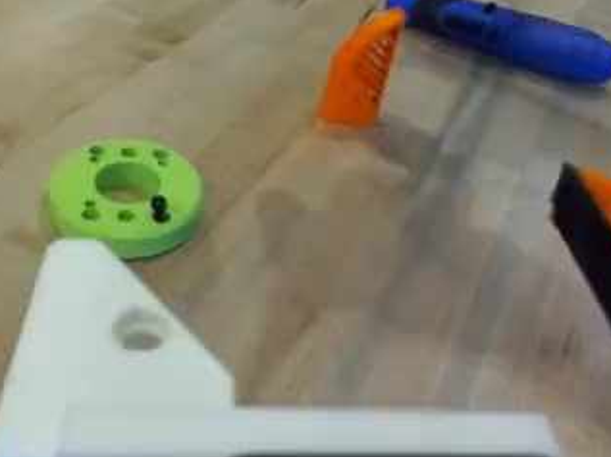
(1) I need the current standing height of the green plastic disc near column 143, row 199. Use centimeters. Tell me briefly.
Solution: I'd say 2.7 centimetres.
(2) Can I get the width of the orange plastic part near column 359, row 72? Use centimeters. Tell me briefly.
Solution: Maybe 4.1 centimetres.
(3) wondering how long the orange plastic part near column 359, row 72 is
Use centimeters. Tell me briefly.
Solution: Looks like 8.4 centimetres.
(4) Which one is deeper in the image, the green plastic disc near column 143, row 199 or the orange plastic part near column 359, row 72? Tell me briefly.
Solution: the orange plastic part
